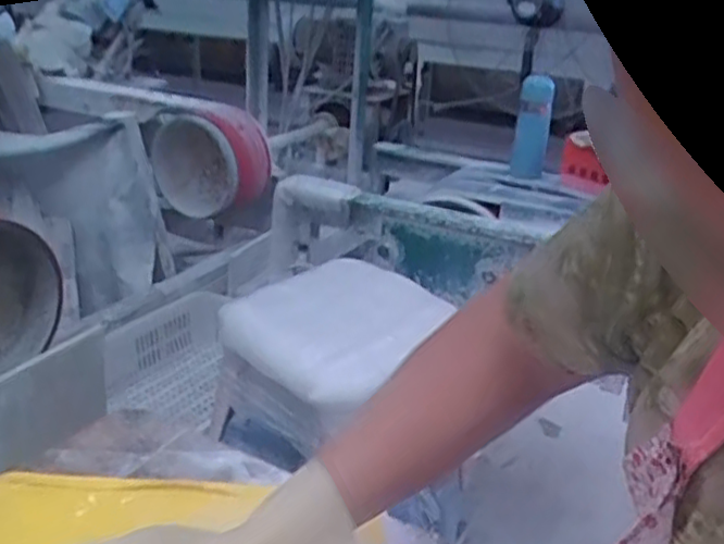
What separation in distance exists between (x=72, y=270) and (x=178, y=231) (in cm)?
35.5

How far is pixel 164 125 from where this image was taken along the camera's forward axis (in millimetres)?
2128

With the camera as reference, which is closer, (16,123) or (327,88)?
(16,123)

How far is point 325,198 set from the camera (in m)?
1.461

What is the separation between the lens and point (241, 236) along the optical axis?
2.170 m

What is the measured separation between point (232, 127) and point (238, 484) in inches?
76.61

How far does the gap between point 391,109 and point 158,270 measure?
3.597 feet

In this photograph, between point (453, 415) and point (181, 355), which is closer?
point (453, 415)

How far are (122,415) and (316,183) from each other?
935mm

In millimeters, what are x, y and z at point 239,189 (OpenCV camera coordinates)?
(-369, -248, 2206)

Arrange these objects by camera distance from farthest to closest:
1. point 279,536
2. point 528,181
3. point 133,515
point 528,181
point 133,515
point 279,536

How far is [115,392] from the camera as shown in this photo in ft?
5.509

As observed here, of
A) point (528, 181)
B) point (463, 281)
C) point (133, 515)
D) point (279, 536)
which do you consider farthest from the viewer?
point (528, 181)

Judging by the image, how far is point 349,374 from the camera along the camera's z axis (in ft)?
3.615

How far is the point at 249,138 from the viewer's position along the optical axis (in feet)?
7.930

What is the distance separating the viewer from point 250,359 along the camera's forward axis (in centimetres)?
108.1

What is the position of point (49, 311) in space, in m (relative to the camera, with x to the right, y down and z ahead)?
(-0.520, 0.066, 1.216)

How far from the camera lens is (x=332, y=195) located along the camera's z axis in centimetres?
147.2

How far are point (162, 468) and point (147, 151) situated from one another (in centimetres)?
171.9

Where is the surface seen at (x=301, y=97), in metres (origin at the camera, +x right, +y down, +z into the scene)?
(-0.218, -0.630, 2.639)

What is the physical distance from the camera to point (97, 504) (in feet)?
1.694

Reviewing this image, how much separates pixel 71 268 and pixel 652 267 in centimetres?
214.3

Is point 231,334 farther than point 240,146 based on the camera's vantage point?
No
